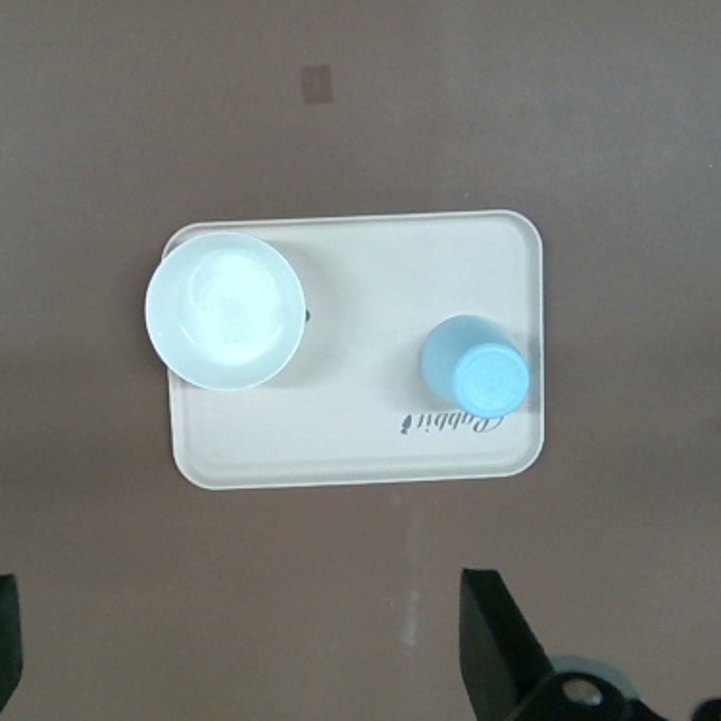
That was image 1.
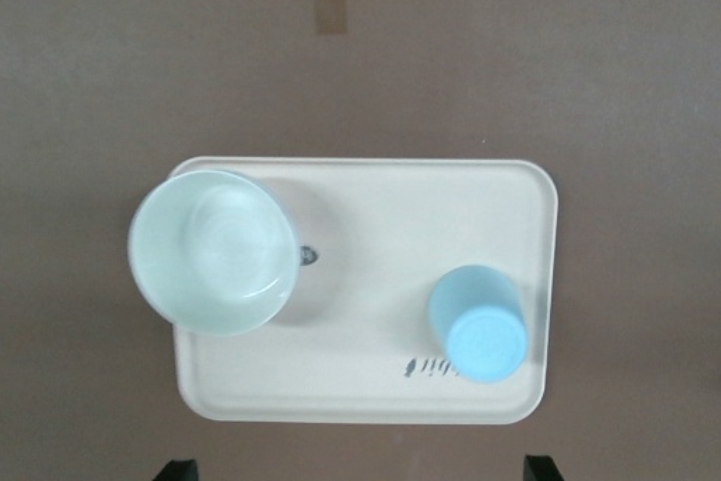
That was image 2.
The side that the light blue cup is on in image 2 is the right.
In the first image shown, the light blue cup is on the right.
